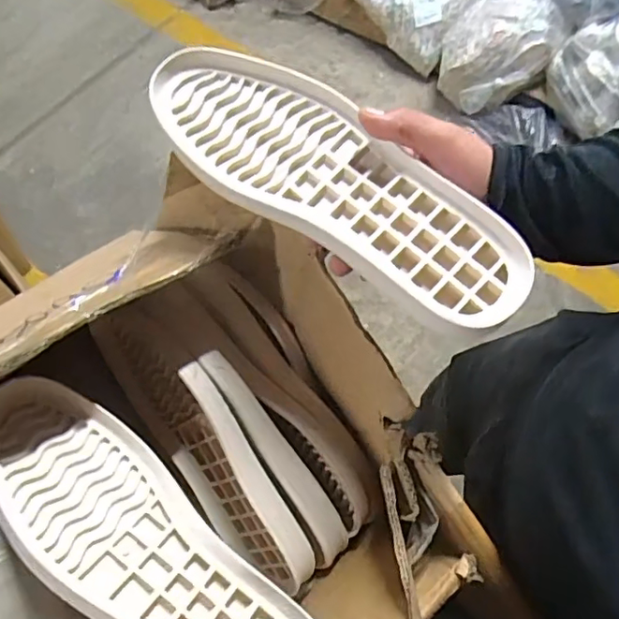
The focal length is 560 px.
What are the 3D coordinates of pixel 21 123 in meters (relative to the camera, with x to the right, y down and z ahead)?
(-0.800, -0.508, 1.589)

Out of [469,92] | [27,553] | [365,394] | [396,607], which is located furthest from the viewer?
[469,92]

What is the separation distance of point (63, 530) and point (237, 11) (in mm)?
1724

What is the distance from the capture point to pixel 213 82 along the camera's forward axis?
41.5 cm

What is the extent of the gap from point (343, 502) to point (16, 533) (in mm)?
275

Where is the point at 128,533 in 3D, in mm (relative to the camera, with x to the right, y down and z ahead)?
(-118, 146, 347)

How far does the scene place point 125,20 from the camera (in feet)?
6.007

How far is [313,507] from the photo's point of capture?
1.589ft

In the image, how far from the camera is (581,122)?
1425 millimetres

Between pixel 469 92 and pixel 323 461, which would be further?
pixel 469 92

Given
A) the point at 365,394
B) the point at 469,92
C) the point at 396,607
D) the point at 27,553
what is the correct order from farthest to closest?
the point at 469,92, the point at 365,394, the point at 396,607, the point at 27,553

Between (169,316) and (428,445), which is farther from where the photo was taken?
(169,316)

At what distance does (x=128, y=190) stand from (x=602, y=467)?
4.647 feet

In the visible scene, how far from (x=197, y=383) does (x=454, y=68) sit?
1295 mm

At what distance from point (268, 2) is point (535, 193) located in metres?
1.586

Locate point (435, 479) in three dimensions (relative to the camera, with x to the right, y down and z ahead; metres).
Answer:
(0.091, 0.124, 0.397)

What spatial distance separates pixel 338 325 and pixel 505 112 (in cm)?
124.5

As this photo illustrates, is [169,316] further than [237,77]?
Yes

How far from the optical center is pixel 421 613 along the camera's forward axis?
0.375 m

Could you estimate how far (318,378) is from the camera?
517mm

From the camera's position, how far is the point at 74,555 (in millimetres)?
323

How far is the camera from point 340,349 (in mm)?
464

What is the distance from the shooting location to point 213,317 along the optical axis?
0.502 metres
